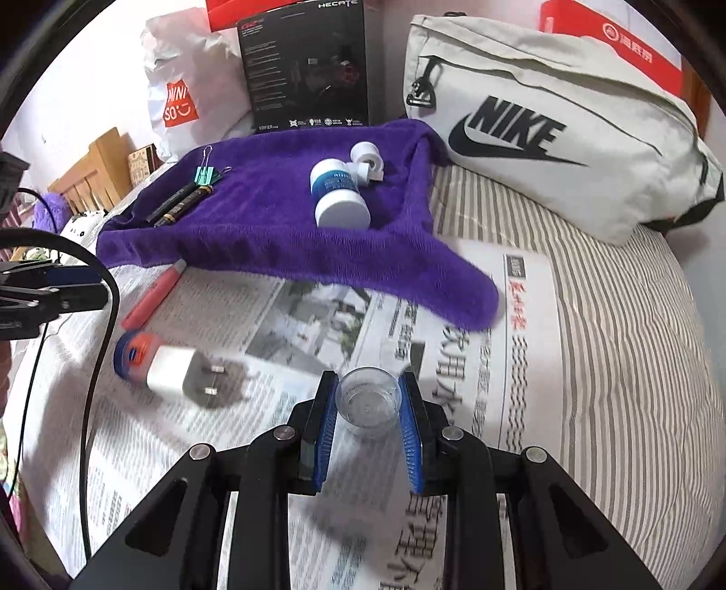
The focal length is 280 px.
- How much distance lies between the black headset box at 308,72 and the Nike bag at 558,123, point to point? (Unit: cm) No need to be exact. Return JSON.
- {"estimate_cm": 35}
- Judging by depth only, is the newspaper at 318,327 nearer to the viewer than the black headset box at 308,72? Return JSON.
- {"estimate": true}
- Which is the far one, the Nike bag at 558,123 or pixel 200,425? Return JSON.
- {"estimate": "Nike bag at 558,123"}
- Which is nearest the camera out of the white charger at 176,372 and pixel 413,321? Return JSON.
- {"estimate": "white charger at 176,372"}
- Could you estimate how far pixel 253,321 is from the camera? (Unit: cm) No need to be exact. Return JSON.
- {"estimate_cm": 16}
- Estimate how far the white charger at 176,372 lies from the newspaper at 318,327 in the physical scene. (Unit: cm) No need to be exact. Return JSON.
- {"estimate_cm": 8}
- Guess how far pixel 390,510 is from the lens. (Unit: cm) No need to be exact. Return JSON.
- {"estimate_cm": 9}
